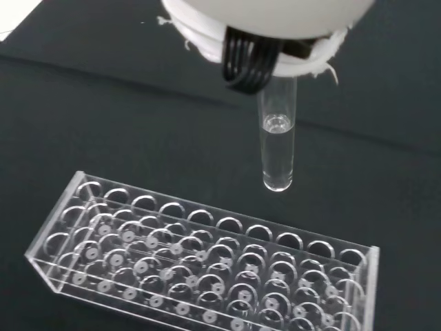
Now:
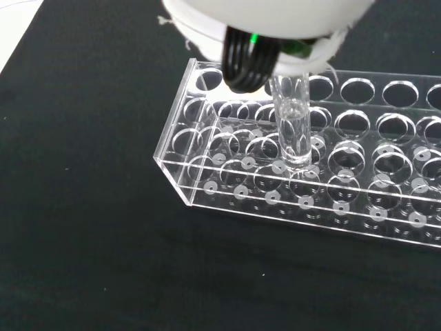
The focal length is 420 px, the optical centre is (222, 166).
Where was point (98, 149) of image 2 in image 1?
out of view
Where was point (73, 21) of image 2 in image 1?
out of view
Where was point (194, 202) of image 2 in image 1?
[62, 291]
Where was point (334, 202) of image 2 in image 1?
[180, 303]
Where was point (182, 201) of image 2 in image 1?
[51, 288]
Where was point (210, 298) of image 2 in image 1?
out of view
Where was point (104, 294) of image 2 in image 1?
out of view
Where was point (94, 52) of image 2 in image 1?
[0, 136]
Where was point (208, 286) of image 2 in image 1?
out of view
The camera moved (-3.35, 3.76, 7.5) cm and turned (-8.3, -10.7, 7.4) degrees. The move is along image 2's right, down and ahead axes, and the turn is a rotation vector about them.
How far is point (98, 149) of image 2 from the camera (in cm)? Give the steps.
Match in image 1: out of view, so can't triangulate
Depth ≈ 36.4 cm
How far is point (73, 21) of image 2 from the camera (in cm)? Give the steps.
Match in image 1: out of view, so can't triangulate
Depth ≈ 45.2 cm
